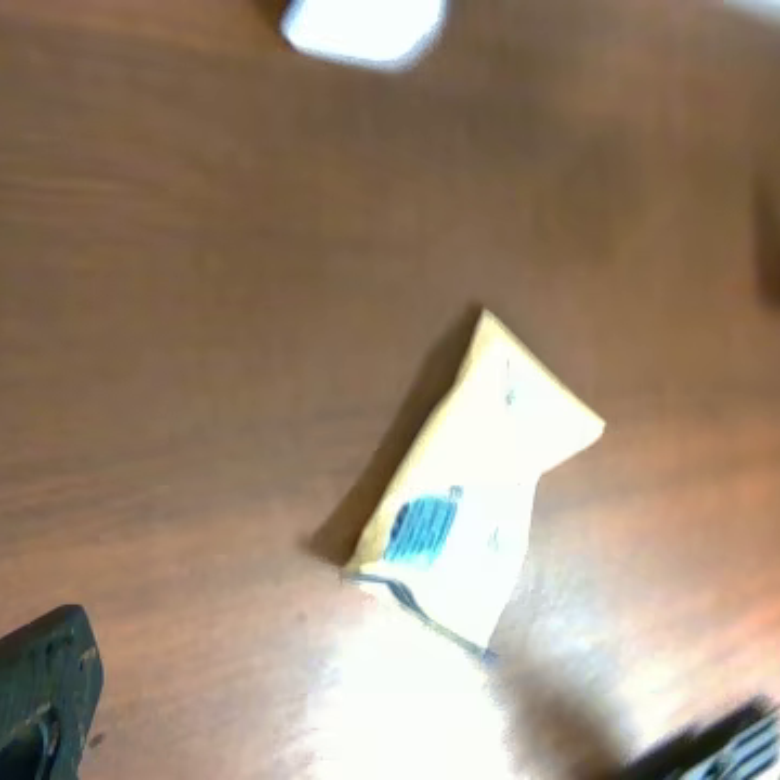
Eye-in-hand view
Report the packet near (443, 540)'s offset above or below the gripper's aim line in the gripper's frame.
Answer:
down: 0.23m
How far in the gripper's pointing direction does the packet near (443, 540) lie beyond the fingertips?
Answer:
0.32m
